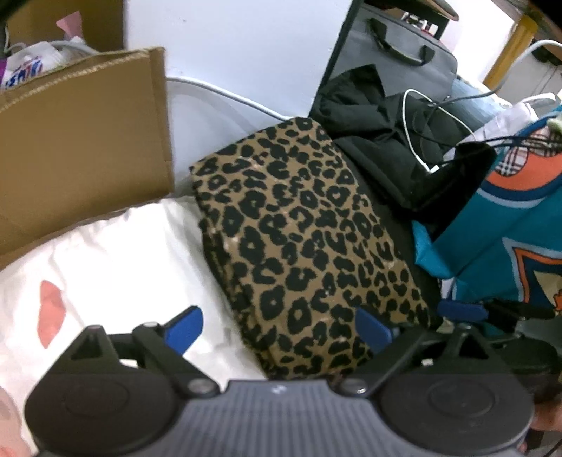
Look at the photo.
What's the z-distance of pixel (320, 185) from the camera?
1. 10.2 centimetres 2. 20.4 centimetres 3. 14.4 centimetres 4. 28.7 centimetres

4. 28.7 centimetres

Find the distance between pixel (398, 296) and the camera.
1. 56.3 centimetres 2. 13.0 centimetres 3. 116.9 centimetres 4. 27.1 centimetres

4. 27.1 centimetres

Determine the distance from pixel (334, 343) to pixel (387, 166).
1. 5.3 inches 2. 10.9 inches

2. 10.9 inches

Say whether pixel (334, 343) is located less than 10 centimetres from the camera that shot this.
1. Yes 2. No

2. No

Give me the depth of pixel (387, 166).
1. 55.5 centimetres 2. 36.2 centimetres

2. 36.2 centimetres

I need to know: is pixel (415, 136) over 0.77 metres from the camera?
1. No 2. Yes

1. No

